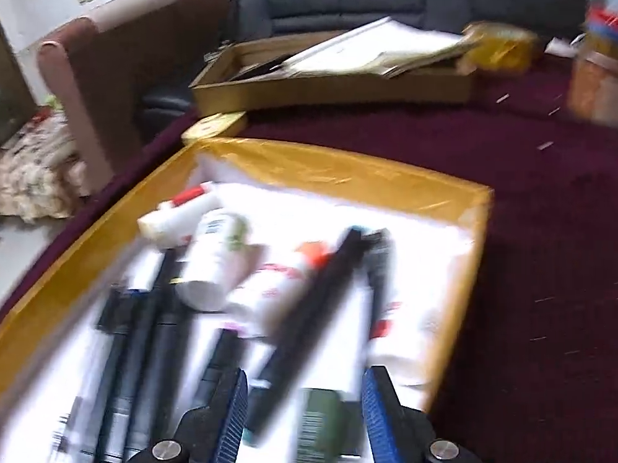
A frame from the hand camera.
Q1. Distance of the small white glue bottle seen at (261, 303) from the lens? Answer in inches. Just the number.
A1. 7.4

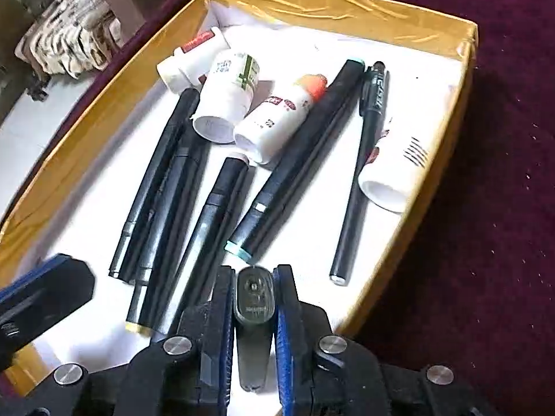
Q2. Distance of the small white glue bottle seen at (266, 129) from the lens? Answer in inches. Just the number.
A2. 7.4

